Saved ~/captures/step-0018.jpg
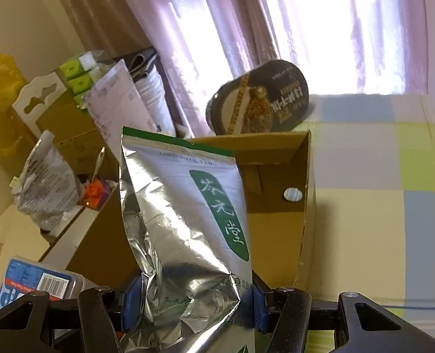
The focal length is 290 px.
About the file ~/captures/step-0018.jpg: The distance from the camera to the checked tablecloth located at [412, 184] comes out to 14 inches.
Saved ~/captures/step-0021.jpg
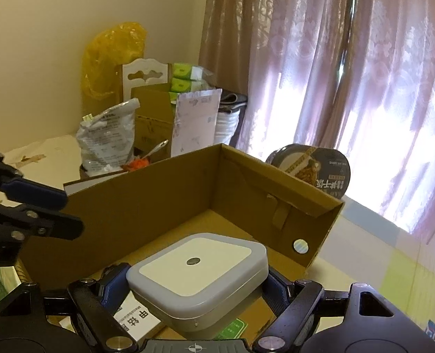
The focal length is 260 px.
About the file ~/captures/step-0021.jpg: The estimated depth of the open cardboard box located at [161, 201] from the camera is 14 inches.
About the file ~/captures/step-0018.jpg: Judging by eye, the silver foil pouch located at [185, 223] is 5 inches from the camera.
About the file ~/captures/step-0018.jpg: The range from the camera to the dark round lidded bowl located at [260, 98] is 19 inches.
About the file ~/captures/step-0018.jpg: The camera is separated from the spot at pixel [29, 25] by 53 inches.
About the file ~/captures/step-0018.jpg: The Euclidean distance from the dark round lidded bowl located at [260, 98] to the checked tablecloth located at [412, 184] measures 11 inches.
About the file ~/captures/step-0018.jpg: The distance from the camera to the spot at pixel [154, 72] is 54 inches.
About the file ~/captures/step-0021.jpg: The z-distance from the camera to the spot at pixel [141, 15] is 55 inches.
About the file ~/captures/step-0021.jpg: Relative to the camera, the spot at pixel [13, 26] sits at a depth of 33 inches.
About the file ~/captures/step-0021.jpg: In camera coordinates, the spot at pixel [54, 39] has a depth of 42 inches.
